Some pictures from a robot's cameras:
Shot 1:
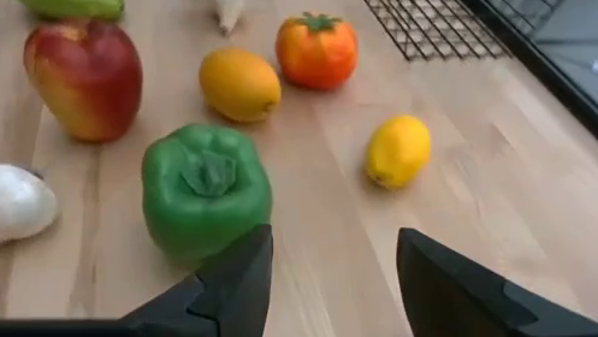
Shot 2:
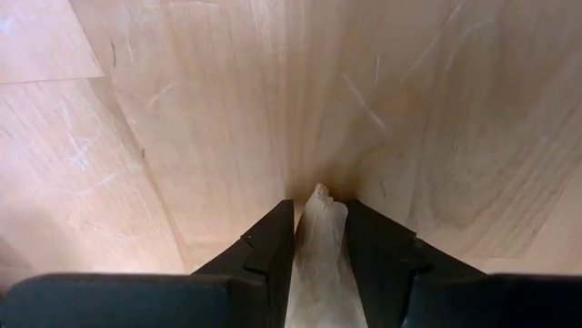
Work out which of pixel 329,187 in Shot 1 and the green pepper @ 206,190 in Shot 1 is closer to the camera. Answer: The green pepper @ 206,190 in Shot 1
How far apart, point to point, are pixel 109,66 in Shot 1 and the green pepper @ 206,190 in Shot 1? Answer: Approximately 5.1in
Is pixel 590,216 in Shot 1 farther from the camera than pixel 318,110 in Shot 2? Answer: Yes
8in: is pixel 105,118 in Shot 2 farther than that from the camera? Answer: No
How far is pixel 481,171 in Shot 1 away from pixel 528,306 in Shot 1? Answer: Approximately 12.6in
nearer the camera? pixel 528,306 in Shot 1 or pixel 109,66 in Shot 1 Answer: Pixel 528,306 in Shot 1
